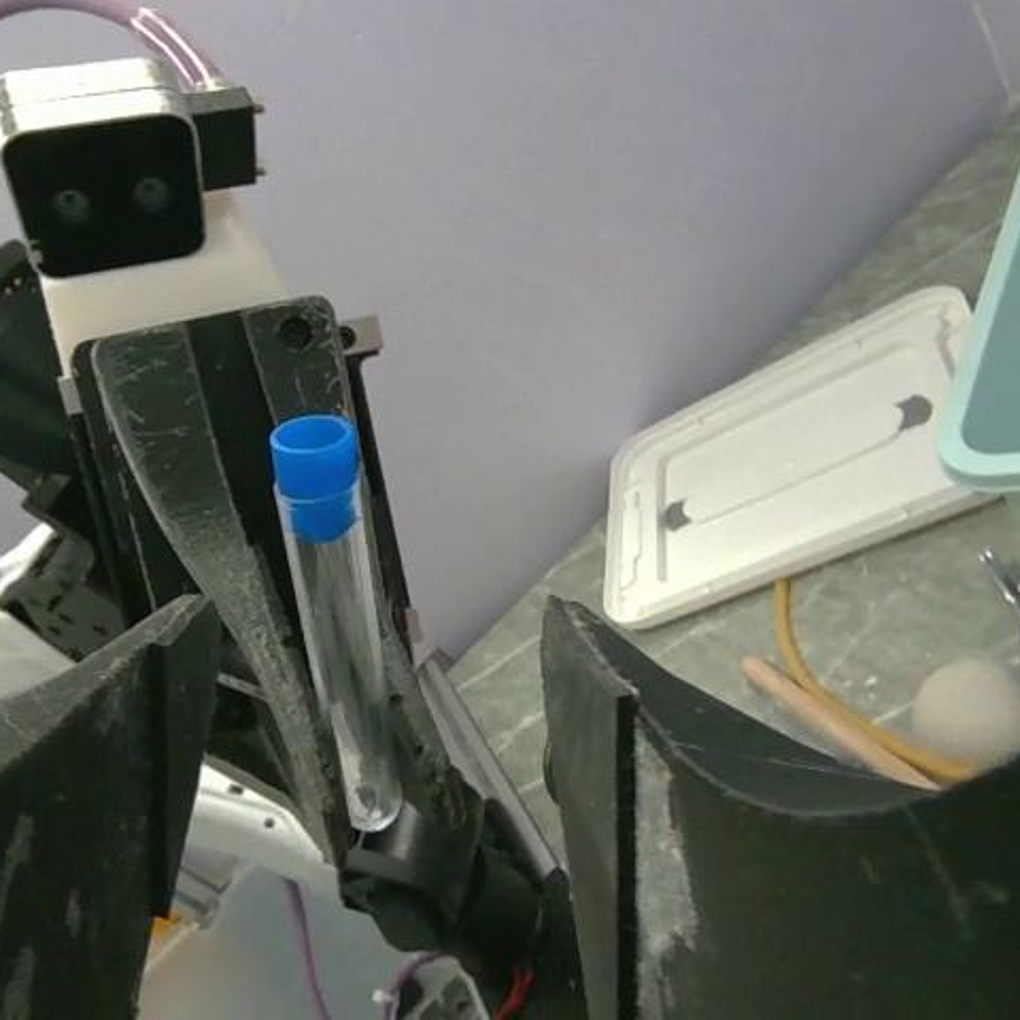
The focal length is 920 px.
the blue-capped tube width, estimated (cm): 1.3
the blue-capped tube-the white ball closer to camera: blue-capped tube
